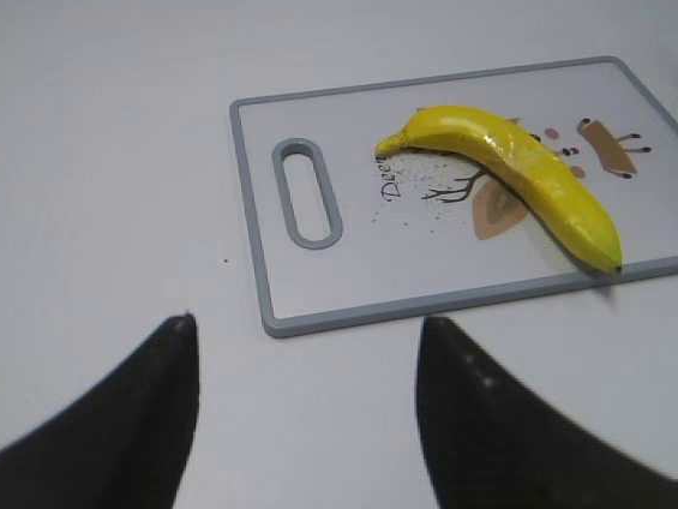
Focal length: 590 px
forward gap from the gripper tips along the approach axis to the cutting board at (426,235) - 27.5 centimeters
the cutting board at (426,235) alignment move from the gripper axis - right 8.6 centimeters; down 9.2 centimeters
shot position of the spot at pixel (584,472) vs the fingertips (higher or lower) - lower
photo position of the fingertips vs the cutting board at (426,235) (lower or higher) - lower
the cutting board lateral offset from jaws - right 8.6 centimeters
